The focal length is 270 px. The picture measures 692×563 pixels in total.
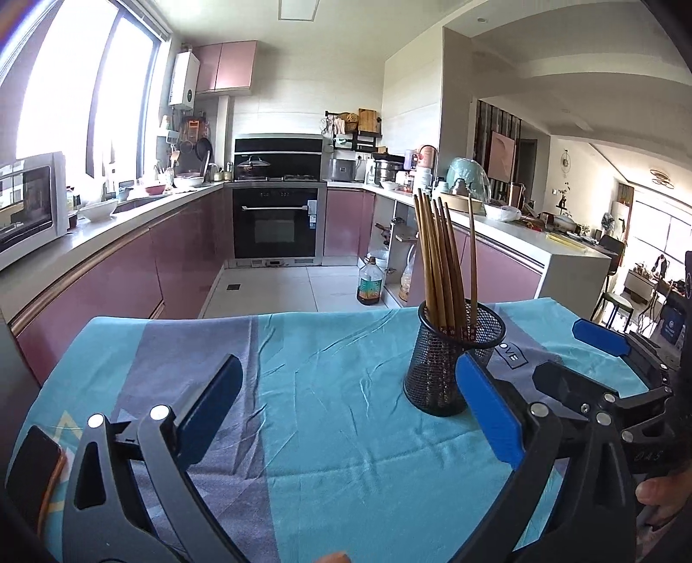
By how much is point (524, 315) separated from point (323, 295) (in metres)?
1.636

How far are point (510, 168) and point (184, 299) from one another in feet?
13.039

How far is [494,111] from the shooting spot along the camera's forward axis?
8.789 ft

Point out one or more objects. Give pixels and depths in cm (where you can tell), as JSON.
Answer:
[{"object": "dark phone", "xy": [33, 468]}, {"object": "black oven", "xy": [279, 225], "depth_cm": 224.9}]

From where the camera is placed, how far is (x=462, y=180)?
130.1 centimetres

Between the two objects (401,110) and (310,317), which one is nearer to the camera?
(310,317)

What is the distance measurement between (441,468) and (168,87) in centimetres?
268.8

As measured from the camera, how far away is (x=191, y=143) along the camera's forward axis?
198.9cm

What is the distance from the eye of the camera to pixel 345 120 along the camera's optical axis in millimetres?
2399

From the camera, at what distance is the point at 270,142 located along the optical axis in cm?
227.8

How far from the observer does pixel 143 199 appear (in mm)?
1160

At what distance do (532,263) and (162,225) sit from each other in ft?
4.480

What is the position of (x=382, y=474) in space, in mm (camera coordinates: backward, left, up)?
(-174, -28, -158)

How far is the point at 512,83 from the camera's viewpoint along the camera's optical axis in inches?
73.21

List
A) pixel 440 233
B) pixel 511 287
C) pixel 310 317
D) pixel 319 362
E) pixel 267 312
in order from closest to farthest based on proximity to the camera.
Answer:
pixel 440 233 → pixel 319 362 → pixel 310 317 → pixel 511 287 → pixel 267 312

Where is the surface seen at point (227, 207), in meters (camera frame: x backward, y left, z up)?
(-2.050, 1.030, 0.623)

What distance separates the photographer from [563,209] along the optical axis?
337.5 cm

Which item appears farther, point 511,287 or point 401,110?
point 401,110
